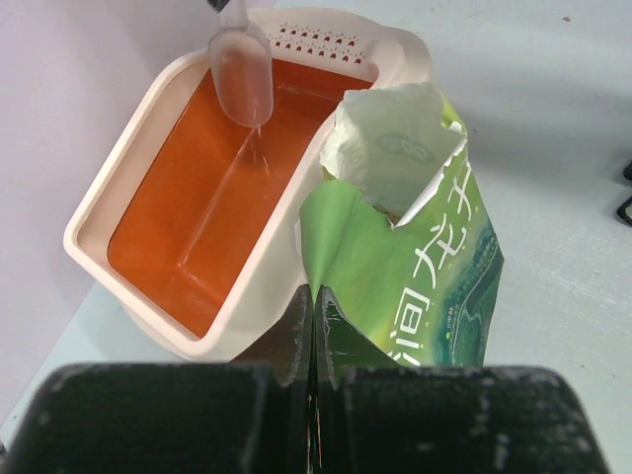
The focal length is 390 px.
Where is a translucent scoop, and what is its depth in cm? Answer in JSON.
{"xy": [240, 53], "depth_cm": 35.0}
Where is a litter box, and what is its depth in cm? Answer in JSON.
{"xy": [183, 222], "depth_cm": 53.1}
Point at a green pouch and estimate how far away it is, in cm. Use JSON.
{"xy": [398, 236], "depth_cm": 19.3}
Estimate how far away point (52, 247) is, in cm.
53.4
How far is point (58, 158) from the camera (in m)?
0.487
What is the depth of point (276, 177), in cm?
51.9
